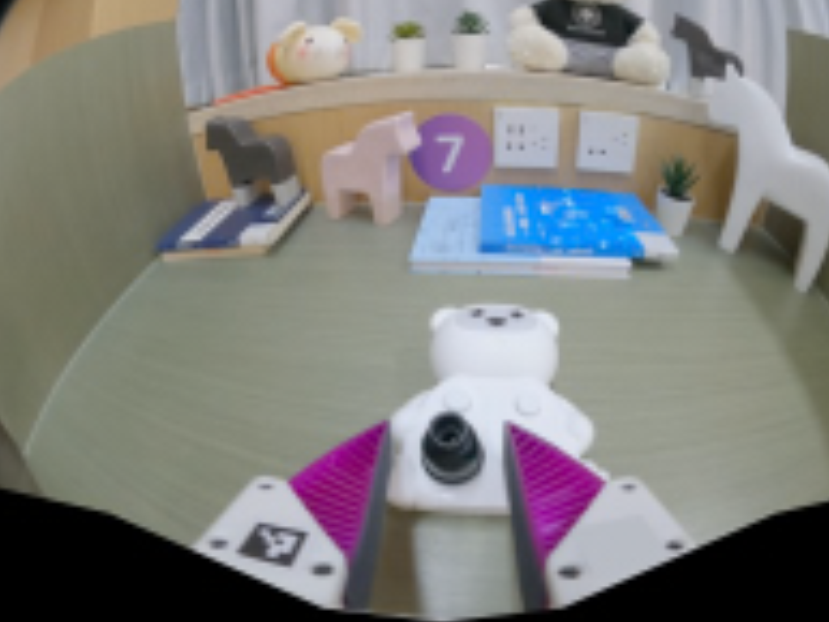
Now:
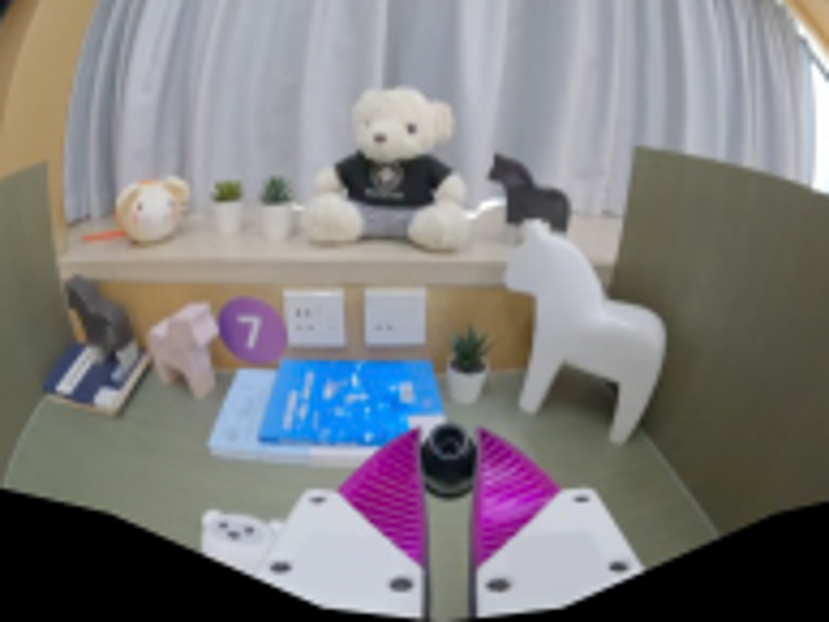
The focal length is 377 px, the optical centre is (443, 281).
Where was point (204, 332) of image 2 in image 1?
[407, 139]
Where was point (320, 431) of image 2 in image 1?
[549, 238]
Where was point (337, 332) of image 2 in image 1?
[549, 153]
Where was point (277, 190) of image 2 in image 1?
[472, 23]
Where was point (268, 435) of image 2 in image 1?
[491, 242]
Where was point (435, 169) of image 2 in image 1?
[629, 17]
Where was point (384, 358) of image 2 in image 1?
[591, 186]
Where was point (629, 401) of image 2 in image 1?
[815, 240]
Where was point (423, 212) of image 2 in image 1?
[625, 49]
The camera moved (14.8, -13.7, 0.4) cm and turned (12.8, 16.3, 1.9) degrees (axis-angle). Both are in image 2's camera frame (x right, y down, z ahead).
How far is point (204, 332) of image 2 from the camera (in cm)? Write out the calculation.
In image 1: (407, 139)
Lens distortion: too large to triangulate
Estimated depth ≈ 42.4 cm
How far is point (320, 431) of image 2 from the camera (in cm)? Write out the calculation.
In image 1: (549, 238)
Lens distortion: too large to triangulate
Estimated depth ≈ 41.4 cm
